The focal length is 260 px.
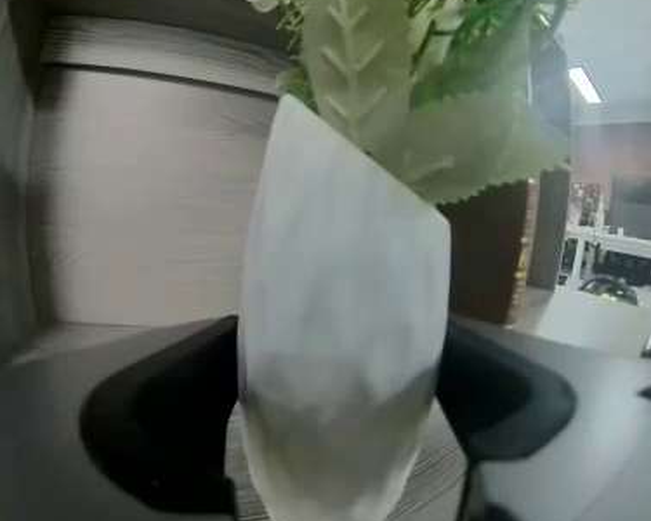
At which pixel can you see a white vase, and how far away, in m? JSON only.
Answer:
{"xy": [341, 342], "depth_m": 0.087}

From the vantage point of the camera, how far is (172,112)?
0.225m

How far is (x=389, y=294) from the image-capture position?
0.277 ft

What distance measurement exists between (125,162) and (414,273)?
0.960ft

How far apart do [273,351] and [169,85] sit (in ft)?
0.929

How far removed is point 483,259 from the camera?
14.61 inches

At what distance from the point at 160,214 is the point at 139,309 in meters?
0.115

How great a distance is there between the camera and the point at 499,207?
33.3 centimetres

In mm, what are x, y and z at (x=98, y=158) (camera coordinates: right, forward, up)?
(-238, 209, 91)

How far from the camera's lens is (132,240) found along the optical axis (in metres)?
0.251

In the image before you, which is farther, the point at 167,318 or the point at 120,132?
the point at 167,318

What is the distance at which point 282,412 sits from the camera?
9.8cm

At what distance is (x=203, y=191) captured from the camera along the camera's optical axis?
269mm

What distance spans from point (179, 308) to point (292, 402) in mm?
254

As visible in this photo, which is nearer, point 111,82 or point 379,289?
point 379,289

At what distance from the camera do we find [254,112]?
0.261 meters

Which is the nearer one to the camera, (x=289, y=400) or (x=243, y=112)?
(x=289, y=400)

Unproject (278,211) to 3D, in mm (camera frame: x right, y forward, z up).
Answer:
(-15, 83, 16)
